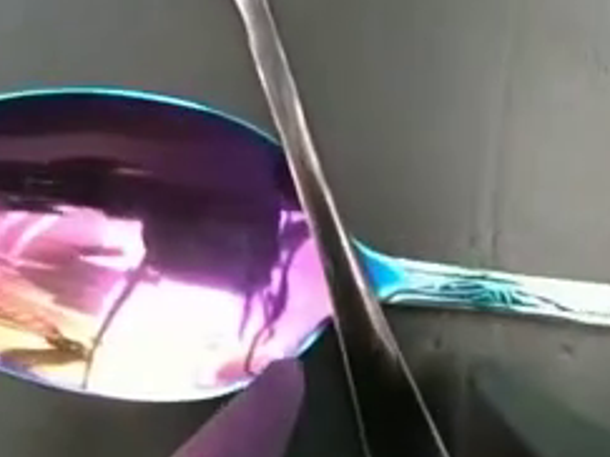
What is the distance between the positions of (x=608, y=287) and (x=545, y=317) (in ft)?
0.03

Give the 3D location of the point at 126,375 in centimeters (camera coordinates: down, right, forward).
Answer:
(2.2, -2.6, 11.8)

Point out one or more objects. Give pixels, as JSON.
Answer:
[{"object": "iridescent purple spoon", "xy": [91, 242]}]

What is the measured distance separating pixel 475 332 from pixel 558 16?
51mm

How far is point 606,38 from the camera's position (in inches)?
5.07

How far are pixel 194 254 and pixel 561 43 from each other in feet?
0.21

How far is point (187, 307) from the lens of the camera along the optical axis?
0.12m

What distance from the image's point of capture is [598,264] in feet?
0.41

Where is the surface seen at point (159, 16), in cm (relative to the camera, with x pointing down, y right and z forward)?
(-3.4, -2.3, 13.4)

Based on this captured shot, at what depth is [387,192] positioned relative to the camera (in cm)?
12.9

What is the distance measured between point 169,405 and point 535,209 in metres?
0.07

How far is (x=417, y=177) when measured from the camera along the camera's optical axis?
0.13 meters

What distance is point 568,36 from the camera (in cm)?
12.9

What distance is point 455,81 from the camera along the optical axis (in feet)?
0.43

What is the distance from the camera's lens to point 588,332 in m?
0.12
